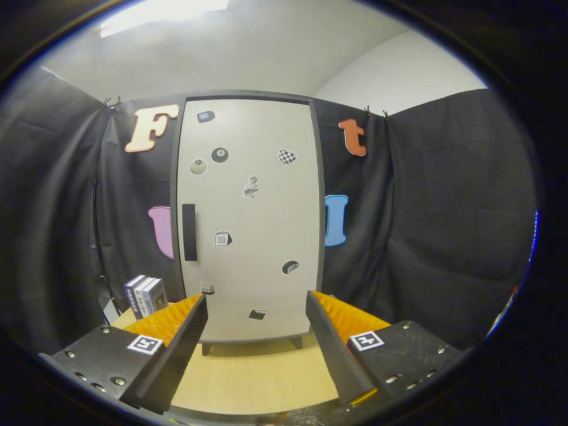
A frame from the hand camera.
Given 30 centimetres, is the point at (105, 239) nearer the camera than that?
no
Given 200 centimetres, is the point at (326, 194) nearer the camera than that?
yes
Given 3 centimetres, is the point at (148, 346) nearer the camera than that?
no
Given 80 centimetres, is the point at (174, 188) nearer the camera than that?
yes
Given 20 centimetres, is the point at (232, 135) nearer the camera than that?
no
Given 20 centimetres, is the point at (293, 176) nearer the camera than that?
no
